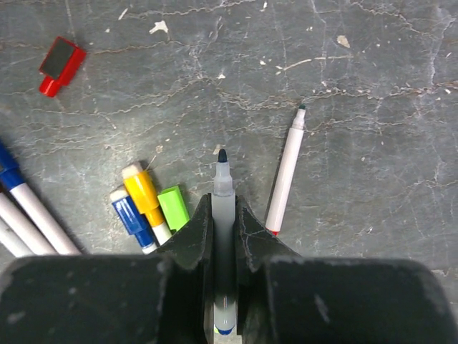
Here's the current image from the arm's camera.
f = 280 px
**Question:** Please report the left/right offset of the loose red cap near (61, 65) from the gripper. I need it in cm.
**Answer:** 9.3 centimeters to the left

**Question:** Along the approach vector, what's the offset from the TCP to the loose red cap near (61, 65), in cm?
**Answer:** 6.5 centimeters

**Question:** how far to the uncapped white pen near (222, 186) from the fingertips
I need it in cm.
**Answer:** 4.3 centimeters

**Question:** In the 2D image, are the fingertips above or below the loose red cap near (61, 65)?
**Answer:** below

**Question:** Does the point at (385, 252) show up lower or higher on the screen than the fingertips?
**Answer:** lower

